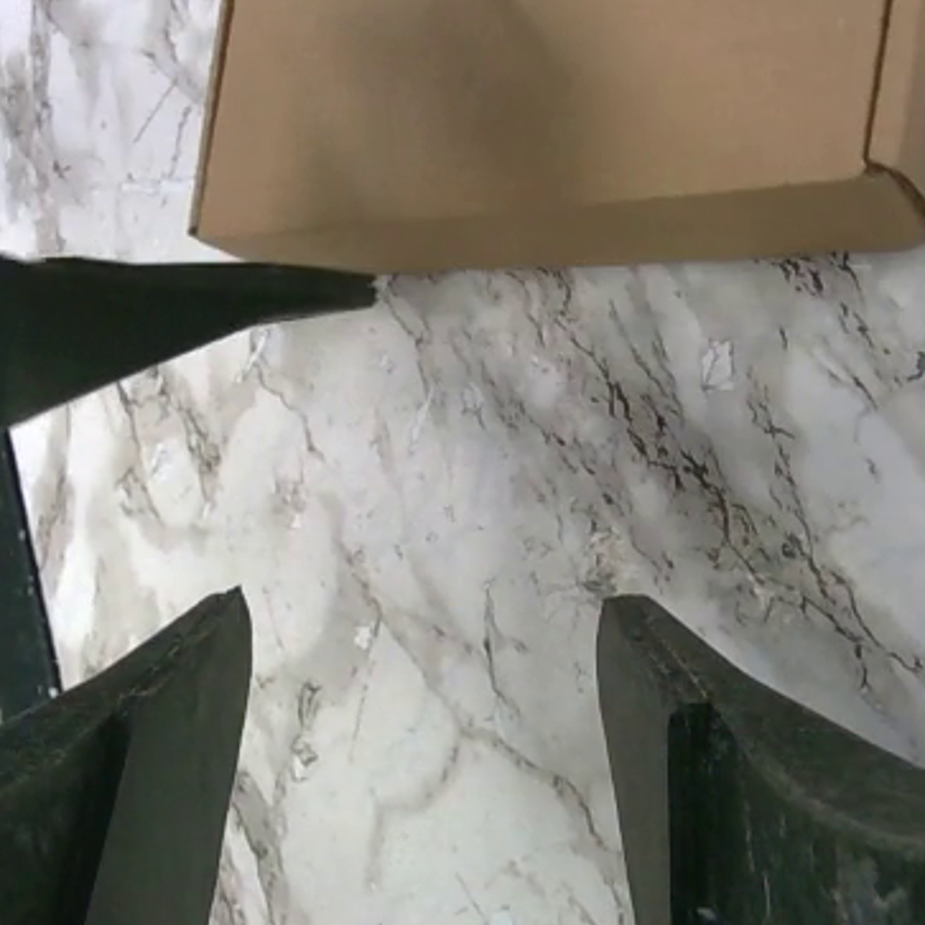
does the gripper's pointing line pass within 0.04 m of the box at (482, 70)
Yes
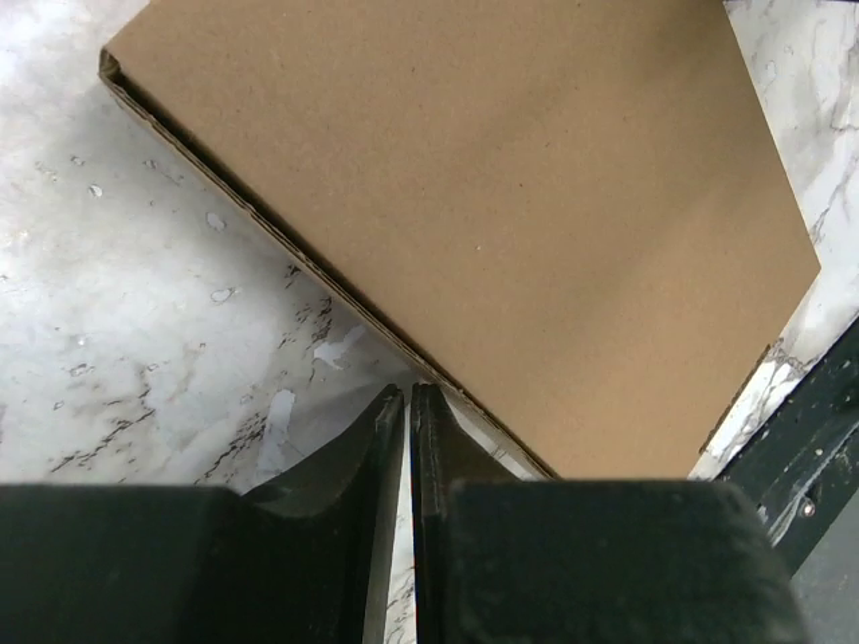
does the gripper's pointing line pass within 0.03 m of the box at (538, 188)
No
